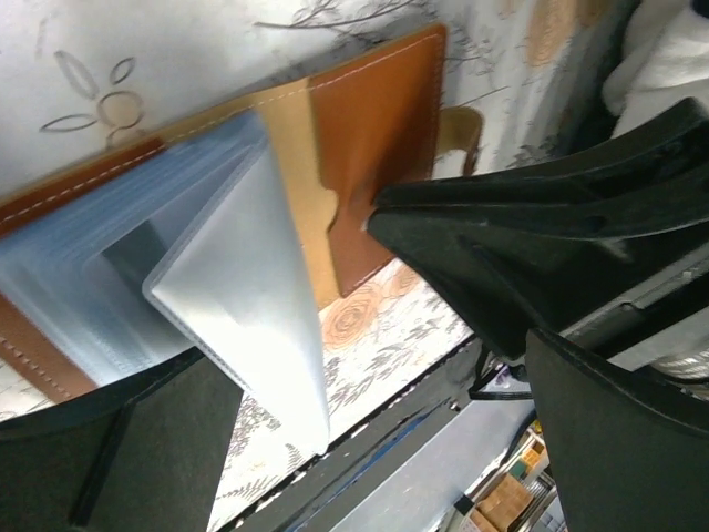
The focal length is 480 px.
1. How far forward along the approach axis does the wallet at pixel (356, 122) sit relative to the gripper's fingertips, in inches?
About 2.4 in
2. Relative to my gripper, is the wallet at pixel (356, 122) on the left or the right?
Left
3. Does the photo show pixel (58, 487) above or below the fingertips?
Below
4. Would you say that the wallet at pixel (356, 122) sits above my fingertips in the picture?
Yes
